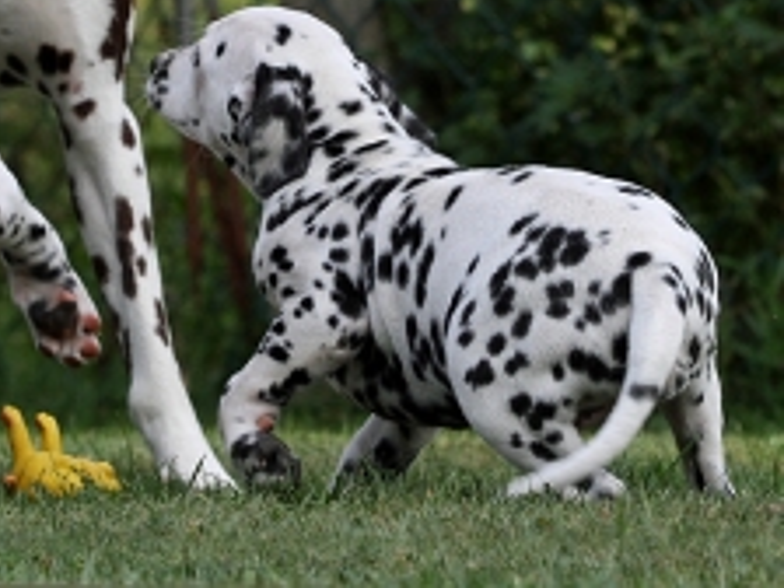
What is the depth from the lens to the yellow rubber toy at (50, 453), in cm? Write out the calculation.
Opposite edges: (3, 482), (121, 482)
Actual size across the line of sight: about 23.3 cm
Apparent size = 121 - 3 = 118 px
Focal length: about 5520 px
Depth = focal length * actual size / apparent size = 5520 * 23.3 / 118 = 1090.0 cm
